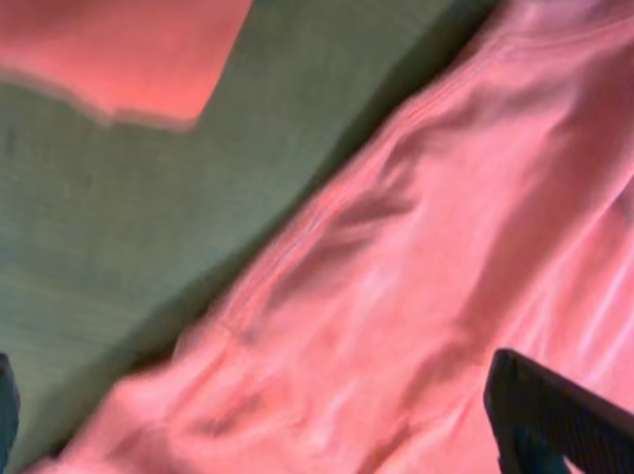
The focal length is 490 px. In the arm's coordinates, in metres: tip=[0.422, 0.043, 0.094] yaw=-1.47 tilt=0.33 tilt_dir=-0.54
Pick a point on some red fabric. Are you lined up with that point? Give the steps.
Red fabric: at (92, 15)
Going straight down, the gripper lands at: (201, 239)
Gap right in the picture ≈ -0.030 m
Gap up in the picture ≈ 0.071 m
Picture right, in the arm's axes = (cos(yaw), sin(yaw)) = (cos(-1.47), sin(-1.47)) = (0.101, -0.995)
Picture up, in the arm's axes = (-sin(yaw), cos(yaw)) = (0.995, 0.101)
Move = gap right · picture right + gap up · picture up = -0.030 · (0.101, -0.995) + 0.071 · (0.995, 0.101) = (0.068, 0.037) m
Goal = tip + move = (0.422, 0.043) + (0.068, 0.037) = (0.490, 0.080) m
Length of the move = √(0.068² + 0.037²) = 0.077 m
Lined up (within 0.02 m)? 0.077 ≥ 0.02, so no
